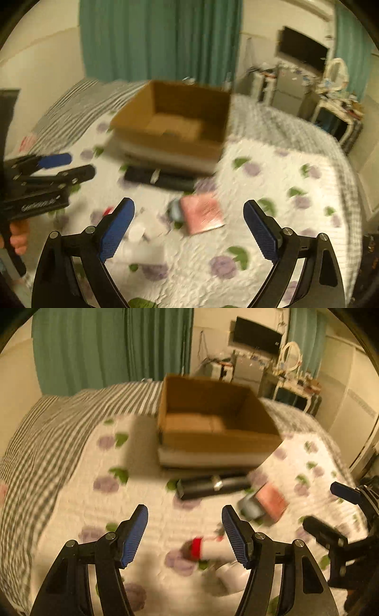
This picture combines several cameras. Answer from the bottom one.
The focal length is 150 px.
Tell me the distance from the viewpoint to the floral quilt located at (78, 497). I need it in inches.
7.5 inches or so.
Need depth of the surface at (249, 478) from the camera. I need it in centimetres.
Looks like 27.8 centimetres.
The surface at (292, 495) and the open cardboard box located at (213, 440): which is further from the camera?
It's the surface at (292, 495).
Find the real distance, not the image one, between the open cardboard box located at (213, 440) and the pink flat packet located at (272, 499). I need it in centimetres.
Approximately 16.0 centimetres.
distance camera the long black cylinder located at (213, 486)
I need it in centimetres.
It's about 25.2 centimetres away.
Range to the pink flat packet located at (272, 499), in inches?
Its depth is about 9.2 inches.
